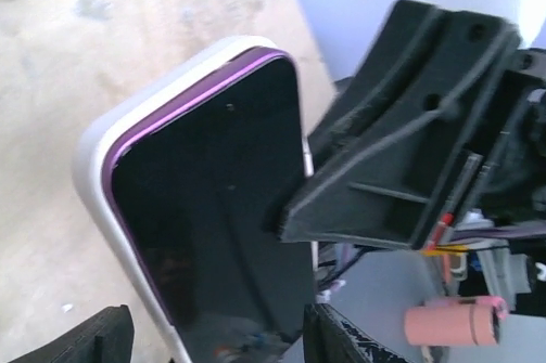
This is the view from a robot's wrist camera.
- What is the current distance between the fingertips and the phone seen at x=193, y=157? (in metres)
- 0.050 m.
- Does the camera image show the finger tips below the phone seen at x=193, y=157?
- Yes.
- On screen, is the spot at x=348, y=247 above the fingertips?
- Yes.
